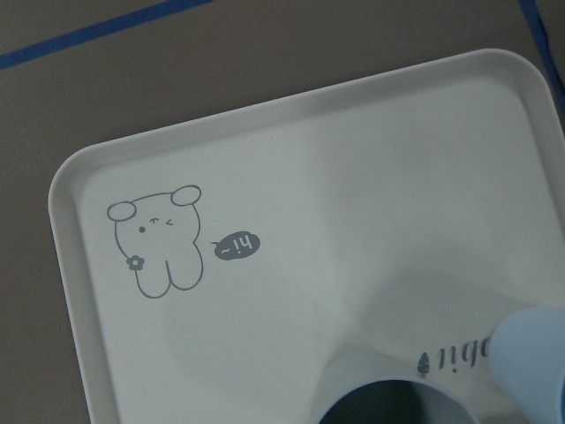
Q1. What's the camera's distance to point (x=530, y=363)?
A1. 19.9 cm.

Q2. What's the camera's distance to point (x=325, y=69)?
A2. 26.2 cm.

Q3. What's the camera's distance to point (x=424, y=168)?
A3. 25.4 cm.

Q4. What's the camera's distance to point (x=532, y=397)?
A4. 19.0 cm.

